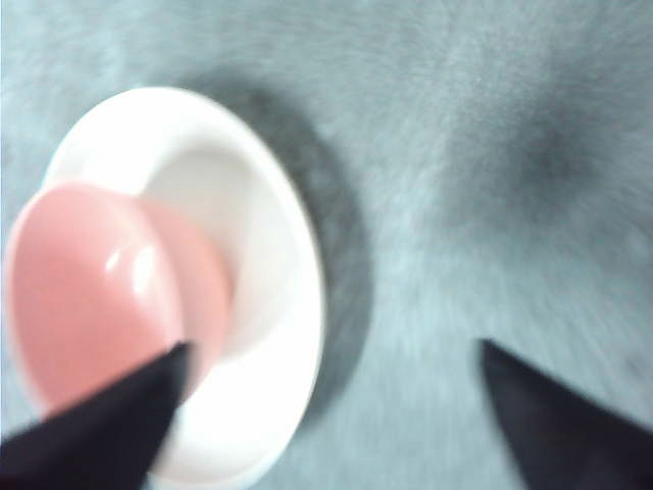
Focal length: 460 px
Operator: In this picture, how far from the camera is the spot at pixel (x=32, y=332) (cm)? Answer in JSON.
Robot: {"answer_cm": 23.0}
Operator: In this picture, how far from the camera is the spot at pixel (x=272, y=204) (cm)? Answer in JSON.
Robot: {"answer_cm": 19.8}
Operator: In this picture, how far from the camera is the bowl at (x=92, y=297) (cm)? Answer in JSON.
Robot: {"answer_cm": 24.8}
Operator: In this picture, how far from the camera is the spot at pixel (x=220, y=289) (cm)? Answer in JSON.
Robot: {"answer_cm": 21.5}
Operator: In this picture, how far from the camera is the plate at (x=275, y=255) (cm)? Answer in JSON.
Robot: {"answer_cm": 20.6}
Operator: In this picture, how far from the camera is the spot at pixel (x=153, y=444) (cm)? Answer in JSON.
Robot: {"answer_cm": 9.8}
